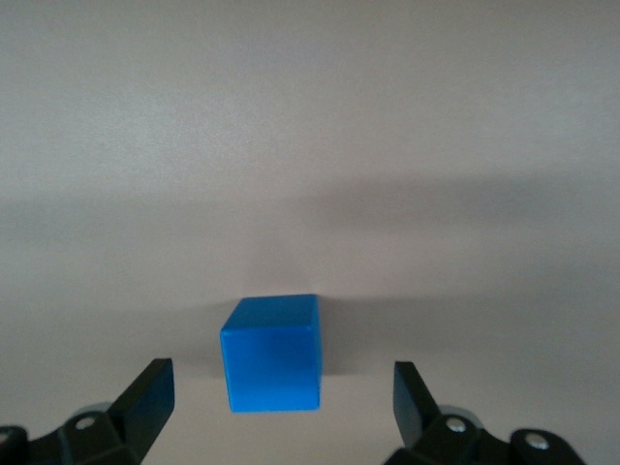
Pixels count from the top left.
Along the gripper's pointing direction, how far is the fingertip plane from the blue block @ (x=273, y=355)? Answer in mm. Answer in a sentence.

That'd be 35 millimeters.

